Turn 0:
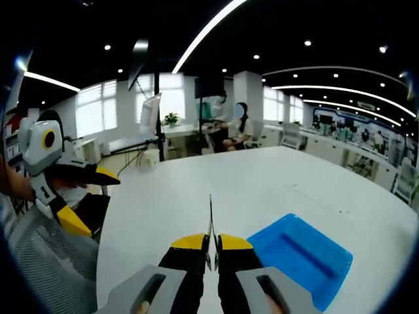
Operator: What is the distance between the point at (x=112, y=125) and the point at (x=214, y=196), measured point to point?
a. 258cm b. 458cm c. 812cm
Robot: b
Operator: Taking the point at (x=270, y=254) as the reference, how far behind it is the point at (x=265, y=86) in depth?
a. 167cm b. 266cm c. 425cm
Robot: c
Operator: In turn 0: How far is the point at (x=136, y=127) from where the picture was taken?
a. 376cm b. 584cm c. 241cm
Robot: a
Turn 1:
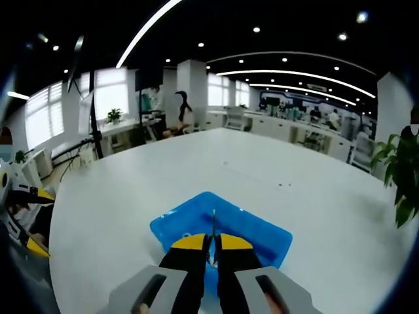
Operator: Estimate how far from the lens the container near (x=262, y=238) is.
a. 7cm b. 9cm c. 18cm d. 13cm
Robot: c
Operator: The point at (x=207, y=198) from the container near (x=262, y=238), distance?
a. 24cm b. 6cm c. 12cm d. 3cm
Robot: c
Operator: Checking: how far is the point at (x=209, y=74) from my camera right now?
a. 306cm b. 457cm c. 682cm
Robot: b
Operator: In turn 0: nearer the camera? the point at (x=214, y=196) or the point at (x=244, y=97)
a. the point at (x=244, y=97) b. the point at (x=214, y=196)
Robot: b
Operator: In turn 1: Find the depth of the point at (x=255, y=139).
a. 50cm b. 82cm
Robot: b
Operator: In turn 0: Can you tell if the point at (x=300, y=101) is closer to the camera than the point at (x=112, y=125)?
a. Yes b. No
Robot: b
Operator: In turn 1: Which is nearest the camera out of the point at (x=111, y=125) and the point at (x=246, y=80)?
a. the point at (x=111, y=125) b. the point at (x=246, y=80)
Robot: a
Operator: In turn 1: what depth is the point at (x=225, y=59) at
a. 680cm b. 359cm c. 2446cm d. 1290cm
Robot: b
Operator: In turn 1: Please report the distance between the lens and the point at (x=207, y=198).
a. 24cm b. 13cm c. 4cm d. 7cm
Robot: a
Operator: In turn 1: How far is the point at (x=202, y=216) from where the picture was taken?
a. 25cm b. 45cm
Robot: a
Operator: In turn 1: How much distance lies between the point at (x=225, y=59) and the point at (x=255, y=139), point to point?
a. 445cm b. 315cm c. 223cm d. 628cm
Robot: a
